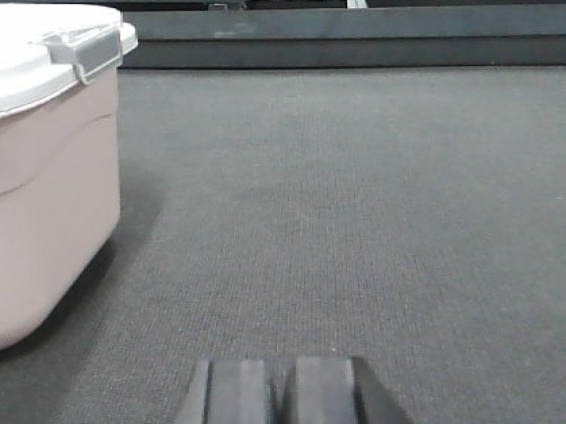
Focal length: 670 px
Is point <324, 16> nearer the camera than point <405, 151>, or is it the reverse? Answer in a sentence.
In this photo, of point <324, 16> and point <405, 151>, the one closer to the camera is point <405, 151>.
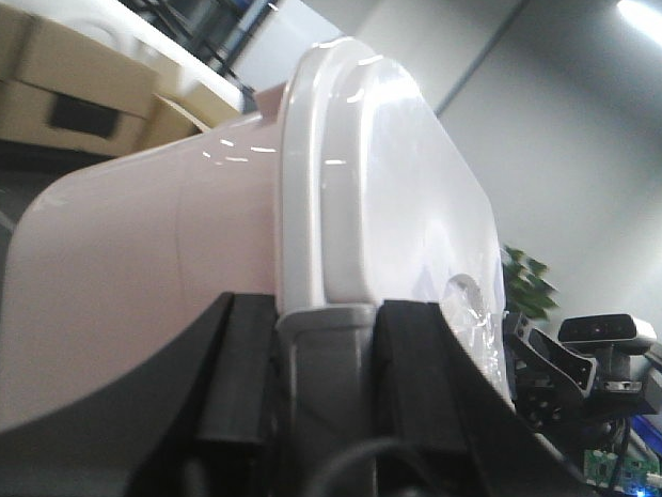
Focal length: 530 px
Is the grey handle at <328, 330> nearer the camera than the bin at <138, 257>, or is it the reverse? Answer in a sentence.
In this photo, of the grey handle at <328, 330> and the bin at <138, 257>, the one closer to the camera is the grey handle.
